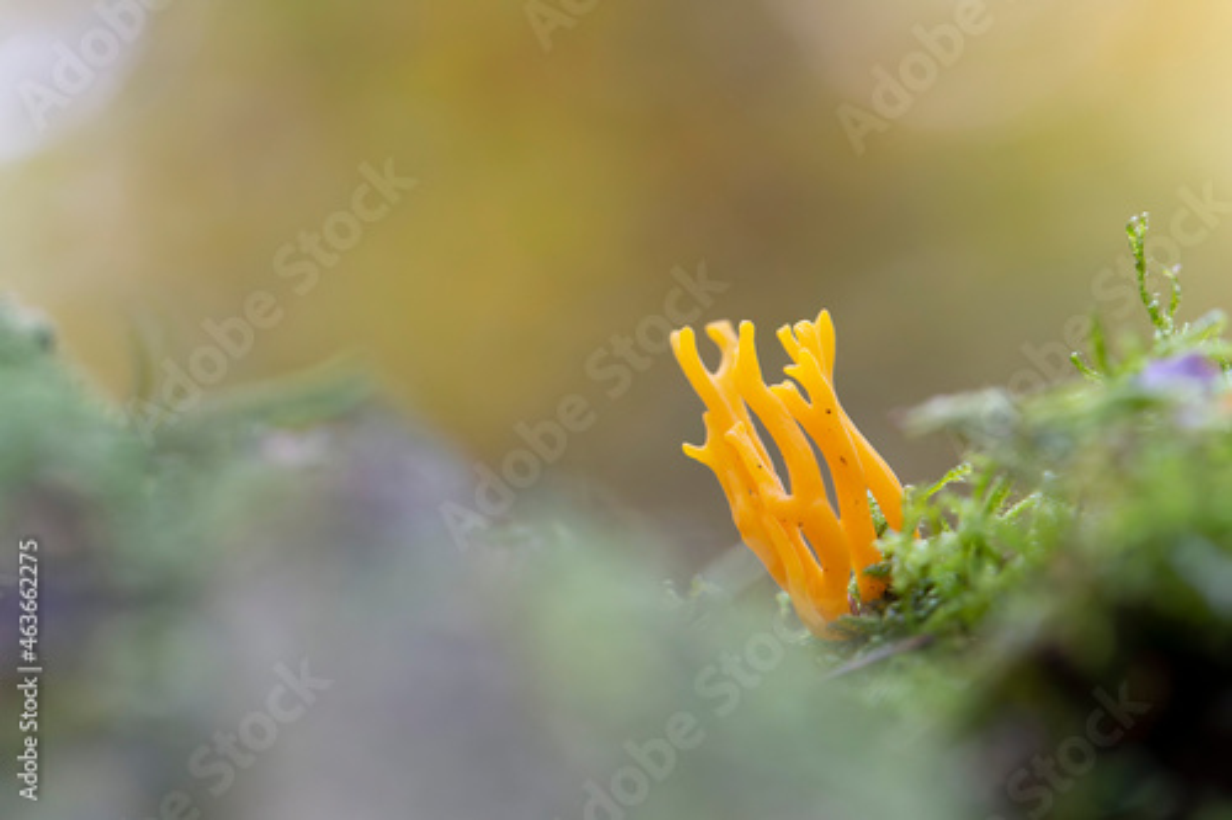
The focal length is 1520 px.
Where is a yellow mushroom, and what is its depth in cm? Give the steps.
Location: (794, 432)
Endpoints: (730, 323), (848, 609)
Size in pixels = √((848 - 730)² + (609 - 323)²) = 309 px
Physical size ≈ 4.6 cm
Depth = focal length · physical size / size in pixels = 1520 · 4.6 / 309 = 22.6 cm
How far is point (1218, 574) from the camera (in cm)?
14.7
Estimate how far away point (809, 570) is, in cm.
22.5
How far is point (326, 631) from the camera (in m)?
0.15
